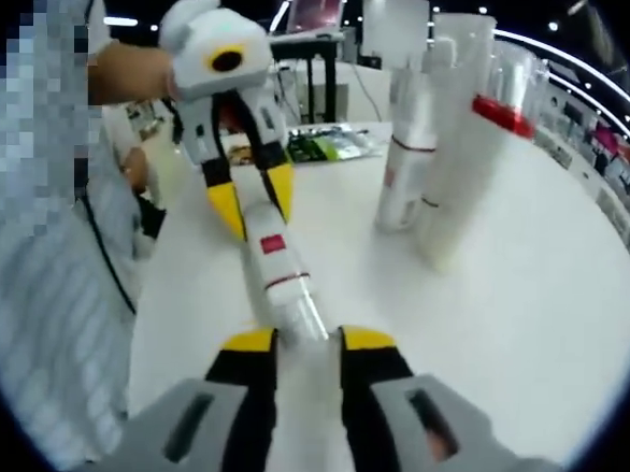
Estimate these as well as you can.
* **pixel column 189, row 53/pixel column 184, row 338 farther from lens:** Pixel column 184, row 338
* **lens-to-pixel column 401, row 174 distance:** 14.4 centimetres
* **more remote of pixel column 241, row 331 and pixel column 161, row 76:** Pixel column 161, row 76
